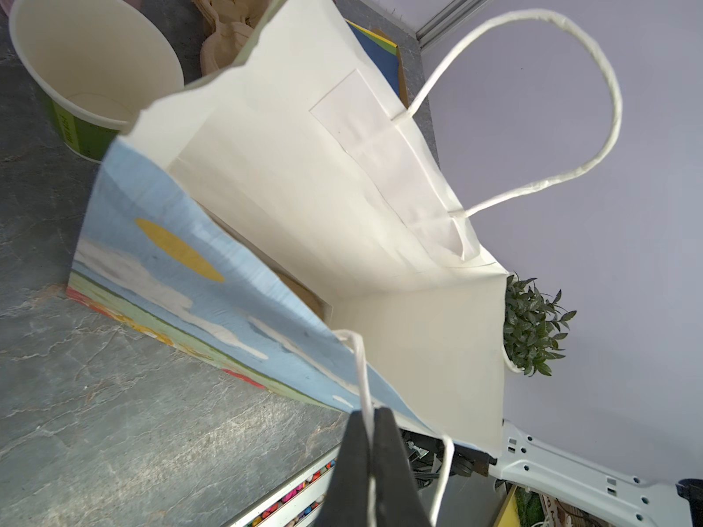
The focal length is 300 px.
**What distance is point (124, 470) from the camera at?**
Approximately 27.2 cm.

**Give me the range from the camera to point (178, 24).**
Approximately 34.5 cm.

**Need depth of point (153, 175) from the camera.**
Approximately 7.1 cm.

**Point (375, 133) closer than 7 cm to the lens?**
No.

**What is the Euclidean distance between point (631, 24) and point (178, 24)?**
Approximately 69.8 cm.

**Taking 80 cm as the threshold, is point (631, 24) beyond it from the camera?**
No.

